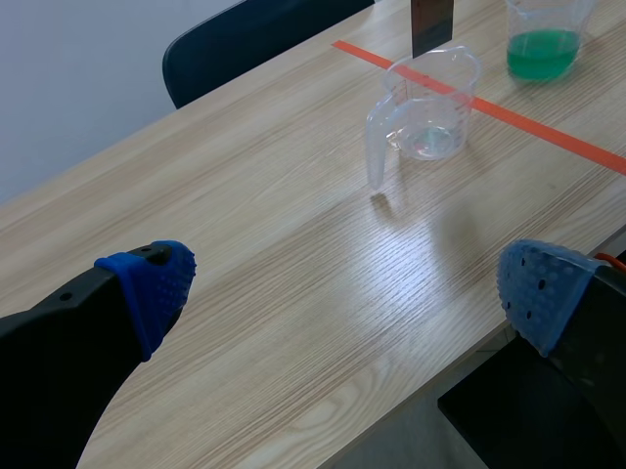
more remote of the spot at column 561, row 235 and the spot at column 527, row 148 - The spot at column 527, row 148.
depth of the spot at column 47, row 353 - 2.7 inches.
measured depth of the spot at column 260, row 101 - 23.4 inches.
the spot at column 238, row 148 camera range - 20.8 inches.
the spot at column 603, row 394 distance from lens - 3.0 inches.
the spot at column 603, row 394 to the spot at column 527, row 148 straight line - 14.9 inches.
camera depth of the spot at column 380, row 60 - 23.0 inches.
